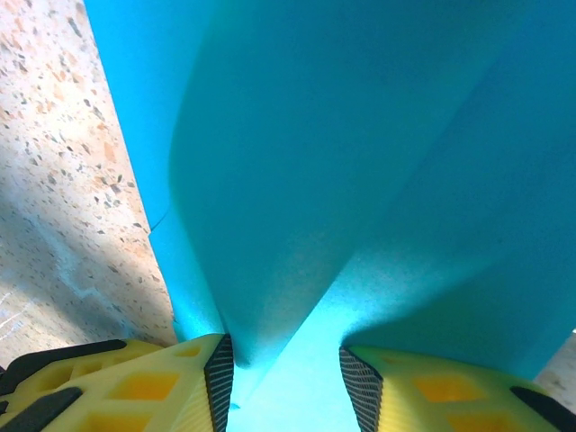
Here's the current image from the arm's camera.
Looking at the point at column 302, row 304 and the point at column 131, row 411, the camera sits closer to the point at column 131, row 411.
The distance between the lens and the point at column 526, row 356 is 65 millimeters.
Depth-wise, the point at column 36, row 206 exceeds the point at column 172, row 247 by 26 millimeters.
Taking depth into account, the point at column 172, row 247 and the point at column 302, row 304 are 39 millimeters apart.
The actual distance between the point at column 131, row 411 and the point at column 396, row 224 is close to 54 millimeters.
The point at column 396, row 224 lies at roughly 62 millimeters from the camera.
